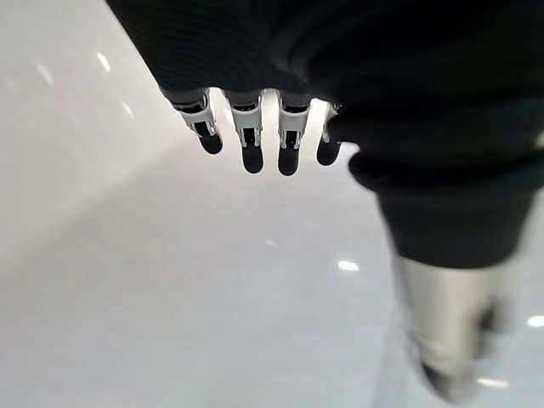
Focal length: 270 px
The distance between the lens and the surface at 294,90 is 8.0 centimetres.
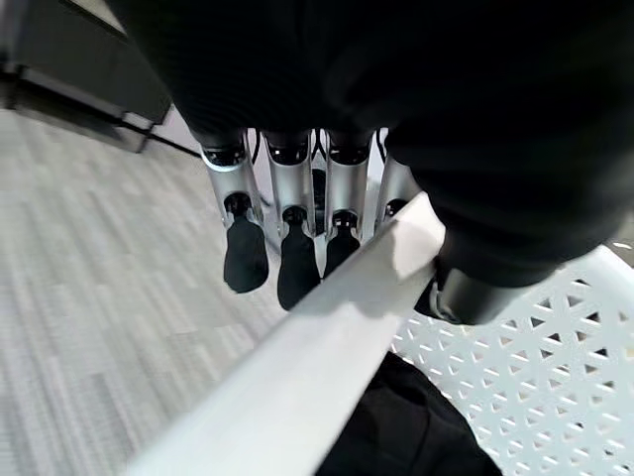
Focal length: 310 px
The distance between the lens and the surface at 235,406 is 6.5 centimetres.
